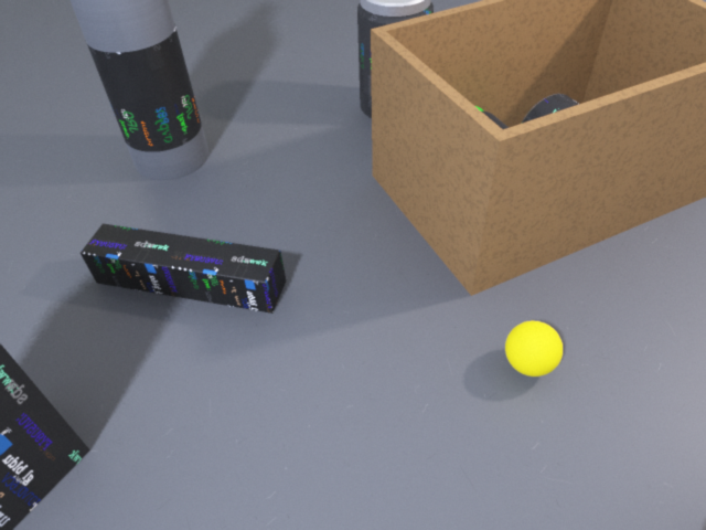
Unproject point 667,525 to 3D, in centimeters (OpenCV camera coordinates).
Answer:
(21.3, 17.5, 38.6)

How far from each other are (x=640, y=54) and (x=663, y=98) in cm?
19.4

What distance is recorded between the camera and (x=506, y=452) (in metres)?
0.424

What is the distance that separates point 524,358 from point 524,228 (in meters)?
0.116

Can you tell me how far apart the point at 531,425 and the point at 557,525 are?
0.073 m

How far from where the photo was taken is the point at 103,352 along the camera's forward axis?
49.8 cm

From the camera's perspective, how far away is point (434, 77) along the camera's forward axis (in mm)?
464

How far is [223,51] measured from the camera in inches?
34.16

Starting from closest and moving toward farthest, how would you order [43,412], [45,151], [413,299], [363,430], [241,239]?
[43,412] → [363,430] → [413,299] → [241,239] → [45,151]

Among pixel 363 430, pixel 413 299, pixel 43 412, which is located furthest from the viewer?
pixel 413 299

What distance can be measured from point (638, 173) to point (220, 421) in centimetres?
42.0

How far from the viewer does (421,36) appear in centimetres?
54.5

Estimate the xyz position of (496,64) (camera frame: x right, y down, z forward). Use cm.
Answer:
(15.3, -21.3, 60.9)

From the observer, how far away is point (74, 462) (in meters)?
0.426

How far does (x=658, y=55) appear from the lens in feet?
1.951

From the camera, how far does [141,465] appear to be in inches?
16.83

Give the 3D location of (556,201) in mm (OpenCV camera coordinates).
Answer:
(173, -54, 485)

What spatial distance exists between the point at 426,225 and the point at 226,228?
208mm

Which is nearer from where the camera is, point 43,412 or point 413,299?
point 43,412

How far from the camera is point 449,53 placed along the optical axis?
0.572 meters

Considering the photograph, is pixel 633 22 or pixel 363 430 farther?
pixel 633 22

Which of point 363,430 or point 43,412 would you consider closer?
point 43,412

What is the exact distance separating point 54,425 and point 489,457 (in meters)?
0.309
